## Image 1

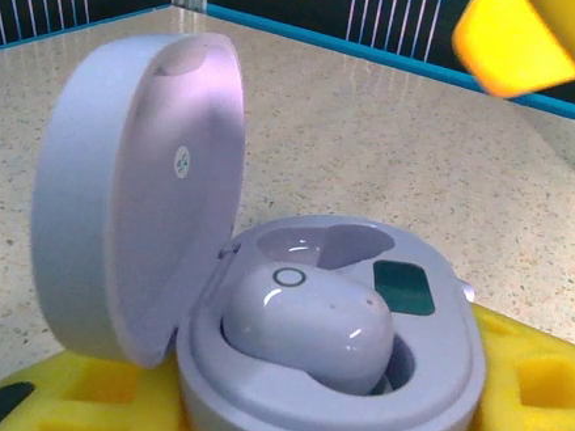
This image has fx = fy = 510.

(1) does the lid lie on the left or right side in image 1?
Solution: left
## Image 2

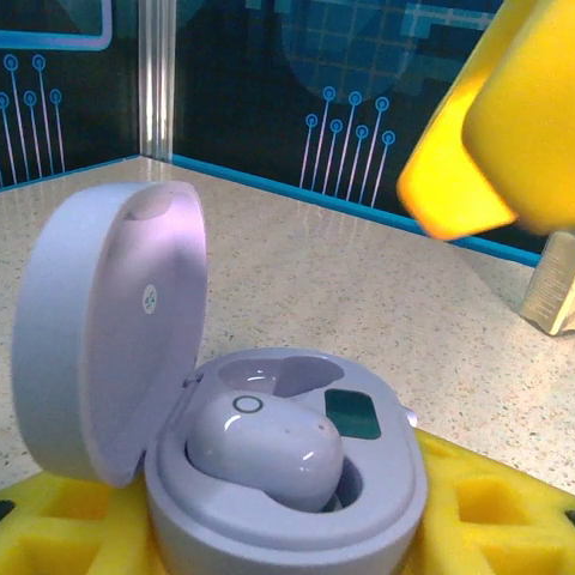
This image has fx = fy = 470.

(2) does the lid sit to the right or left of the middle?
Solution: left
